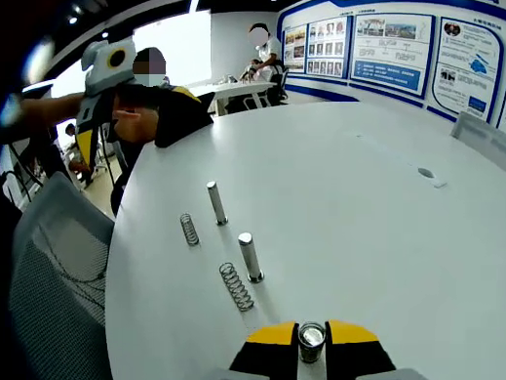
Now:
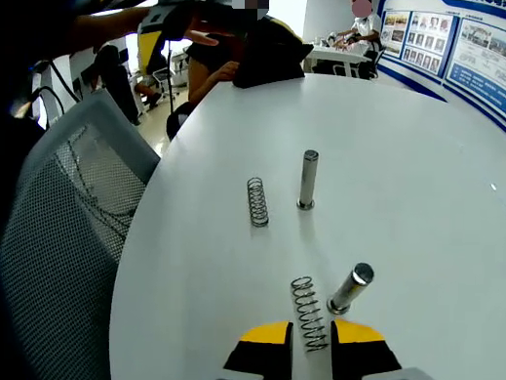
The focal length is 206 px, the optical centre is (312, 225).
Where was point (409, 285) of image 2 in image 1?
[309, 250]
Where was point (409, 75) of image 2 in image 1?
[317, 86]
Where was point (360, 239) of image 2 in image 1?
[264, 232]
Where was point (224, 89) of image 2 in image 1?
[149, 153]
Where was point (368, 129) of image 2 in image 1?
[266, 152]
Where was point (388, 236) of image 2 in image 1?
[286, 223]
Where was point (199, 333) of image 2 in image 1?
[170, 325]
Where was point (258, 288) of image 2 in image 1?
[201, 282]
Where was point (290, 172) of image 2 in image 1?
[208, 204]
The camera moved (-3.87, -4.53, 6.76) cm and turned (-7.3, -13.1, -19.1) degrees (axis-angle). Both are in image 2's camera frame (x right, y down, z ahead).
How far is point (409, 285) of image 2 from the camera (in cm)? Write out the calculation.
In image 1: (309, 250)
Lens distortion: too large to triangulate
Estimated depth ≈ 15.4 cm
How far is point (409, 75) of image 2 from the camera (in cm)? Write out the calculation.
In image 1: (317, 86)
Lens distortion: too large to triangulate
Estimated depth ≈ 239.0 cm
